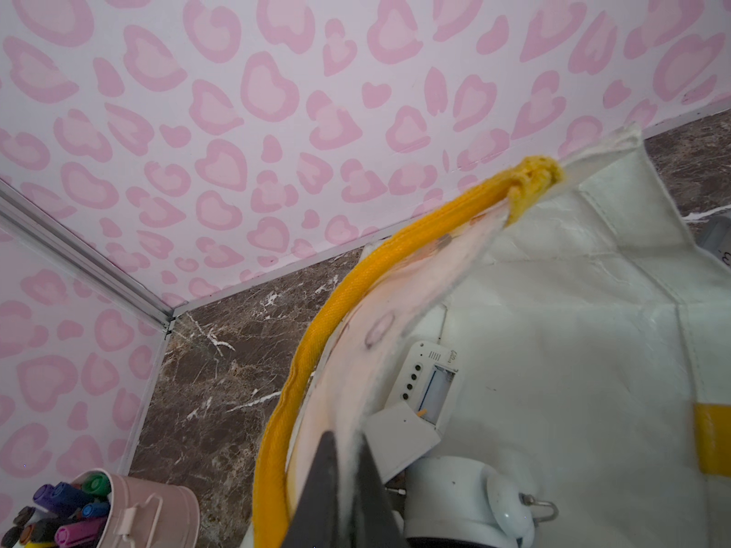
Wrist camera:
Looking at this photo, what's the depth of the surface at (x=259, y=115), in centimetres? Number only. 38.8
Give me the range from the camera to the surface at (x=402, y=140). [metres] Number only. 0.440
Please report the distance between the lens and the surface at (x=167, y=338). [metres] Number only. 0.547
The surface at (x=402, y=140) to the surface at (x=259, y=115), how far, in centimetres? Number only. 19.7
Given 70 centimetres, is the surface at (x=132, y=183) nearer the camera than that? yes
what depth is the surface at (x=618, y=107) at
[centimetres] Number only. 45.4
